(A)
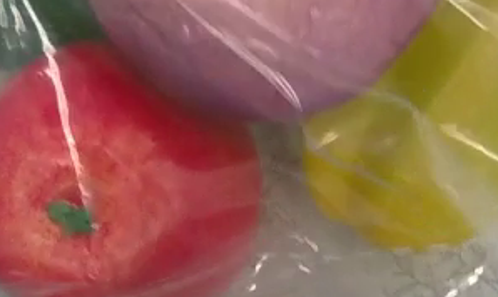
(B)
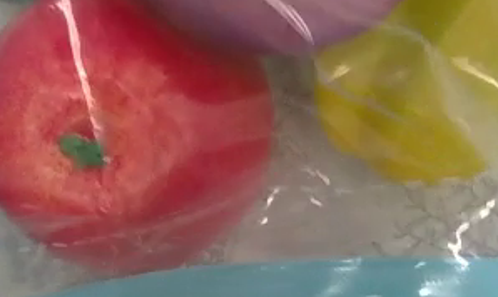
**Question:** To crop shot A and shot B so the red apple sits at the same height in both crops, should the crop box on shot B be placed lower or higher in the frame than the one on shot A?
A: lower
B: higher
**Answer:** B: higher

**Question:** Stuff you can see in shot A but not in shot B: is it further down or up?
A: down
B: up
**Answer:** B: up

